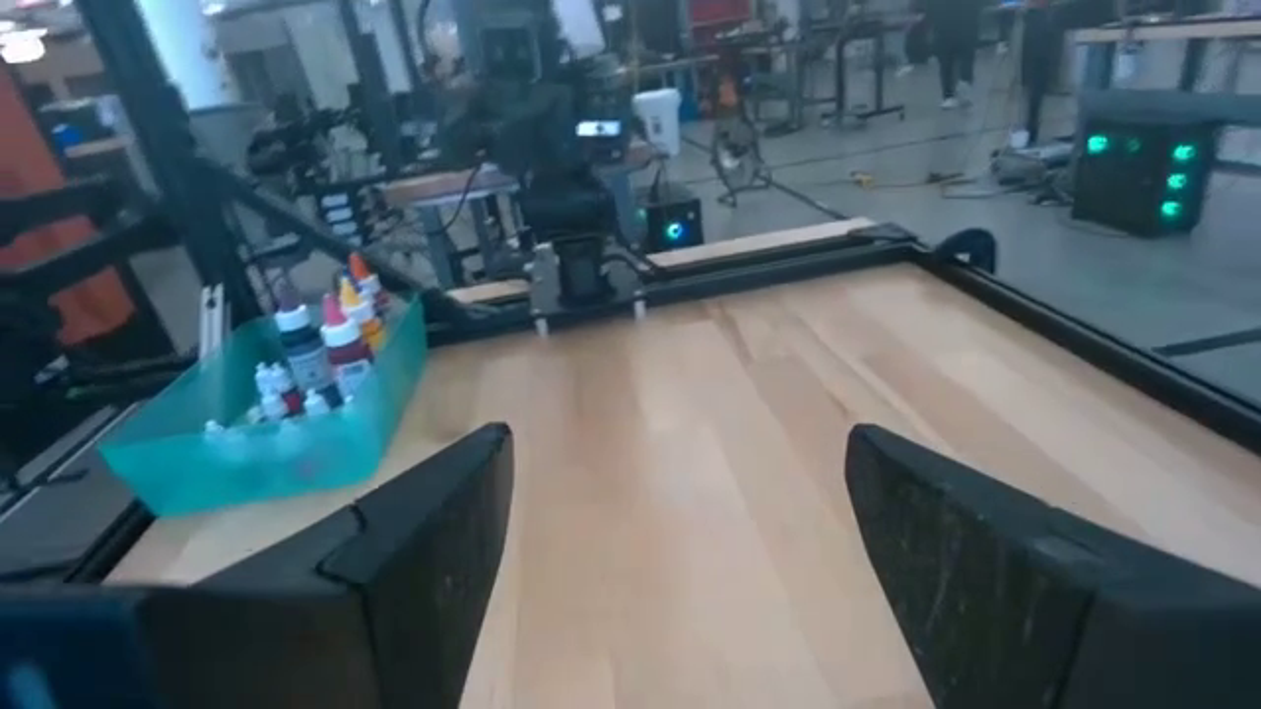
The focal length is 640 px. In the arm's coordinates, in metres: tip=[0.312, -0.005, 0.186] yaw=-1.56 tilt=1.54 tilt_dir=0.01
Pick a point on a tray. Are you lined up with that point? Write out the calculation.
Tray: pixel (296, 444)
Where the gripper would land if lowered straight down: below the picture
Offset right in the picture ≈ -0.271 m
Offset up in the picture ≈ 0.302 m
Picture right, in the arm's axes = (cos(yaw), sin(yaw)) = (cos(-1.56), sin(-1.56)) = (0.011, -1.000)
Picture up, in the arm's axes = (-sin(yaw), cos(yaw)) = (1.000, 0.011)
Move = offset right * picture right + offset up * picture up = -0.271 * (0.011, -1.000) + 0.302 * (1.000, 0.011) = (0.299, 0.274) m
New position = tip + move = (0.312, -0.005) + (0.299, 0.274) = (0.611, 0.269) m
Distance to move = sqrt(0.299^2 + 0.274^2) = 0.406 m
Lined up (within 0.02 m)? 0.406 >= 0.02, so no
